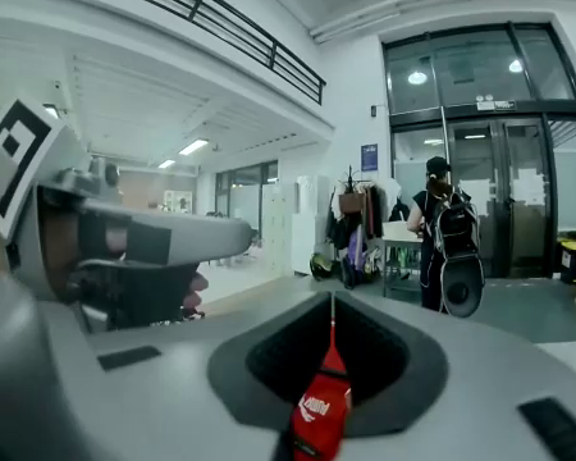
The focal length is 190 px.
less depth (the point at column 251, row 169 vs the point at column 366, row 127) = the point at column 366, row 127
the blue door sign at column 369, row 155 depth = 9.0 feet
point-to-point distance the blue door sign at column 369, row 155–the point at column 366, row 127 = 1.7 feet
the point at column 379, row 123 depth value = 8.4 feet
